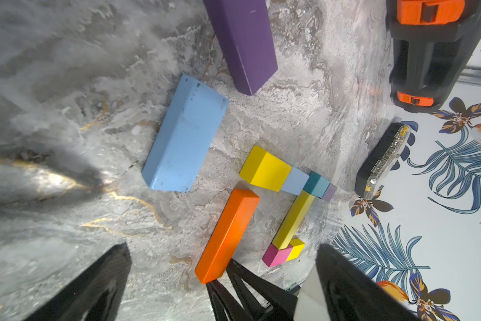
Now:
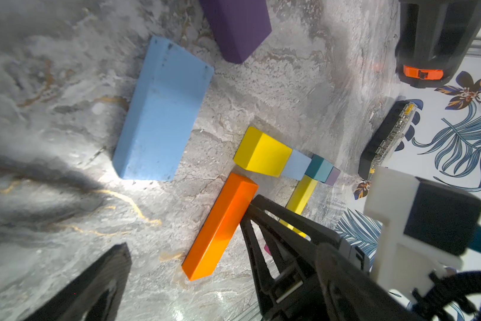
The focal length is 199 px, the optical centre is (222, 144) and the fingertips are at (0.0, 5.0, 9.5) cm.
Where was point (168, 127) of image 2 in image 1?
[190, 147]
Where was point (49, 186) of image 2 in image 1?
[92, 192]
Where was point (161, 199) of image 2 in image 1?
[176, 207]
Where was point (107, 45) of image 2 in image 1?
[148, 82]
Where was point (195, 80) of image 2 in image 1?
[214, 110]
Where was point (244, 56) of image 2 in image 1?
[254, 89]
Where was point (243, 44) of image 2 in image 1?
[253, 79]
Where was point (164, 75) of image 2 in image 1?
[192, 107]
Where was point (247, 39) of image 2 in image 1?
[257, 75]
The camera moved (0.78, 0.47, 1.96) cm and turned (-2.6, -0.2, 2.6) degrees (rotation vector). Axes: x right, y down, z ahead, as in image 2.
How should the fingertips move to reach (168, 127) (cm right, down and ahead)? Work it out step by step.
Match in image 1: (190, 147)
Lens distortion: small
With the camera's turn undone = (190, 147) rotated by (2.6, 0.2, -2.6) degrees = (191, 139)
Shift in x = 191 - 168 = 23 px
Pixels from centre = 191 - 222 = -31 px
Depth = (focal length · move right - pixels from centre · move ahead) / shift = (199 · 0.78 - (-31) · 1.96) / 23 = (155.22 - (-60.76)) / 23 = 215.98 / 23 = 9.4 cm
Right of the camera = (x - centre x) · depth / focal length = (168 - 222) · 9.4 / 199 = -2.6 cm
Down from the camera = (y - centre y) · depth / focal length = (127 - 144) · 9.4 / 199 = -0.8 cm
From the fingertips = (right, down, depth) - fingertips = (-2.6, -0.8, 9.4) - (0.0, 5.0, 9.5) = (-2.6, -5.8, -0.1) cm
Between the fingers? no
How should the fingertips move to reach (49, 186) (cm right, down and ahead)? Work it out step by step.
Match in image 1: (92, 192)
Lens distortion: small
With the camera's turn undone = (92, 192) rotated by (2.6, 0.2, -2.6) degrees = (96, 188)
Shift in x = 96 - 49 = 47 px
Pixels from centre = 96 - 222 = -126 px
Depth = (focal length · move right - pixels from centre · move ahead) / shift = (199 · 0.78 - (-126) · 1.96) / 47 = (155.22 - (-246.96)) / 47 = 402.18 / 47 = 8.6 cm
Right of the camera = (x - centre x) · depth / focal length = (49 - 222) · 8.6 / 199 = -7.5 cm
Down from the camera = (y - centre y) · depth / focal length = (186 - 144) · 8.6 / 199 = 1.8 cm
From the fingertips = (right, down, depth) - fingertips = (-7.5, 1.8, 8.6) - (0.0, 5.0, 9.5) = (-7.5, -3.2, -0.9) cm
Between the fingers? no
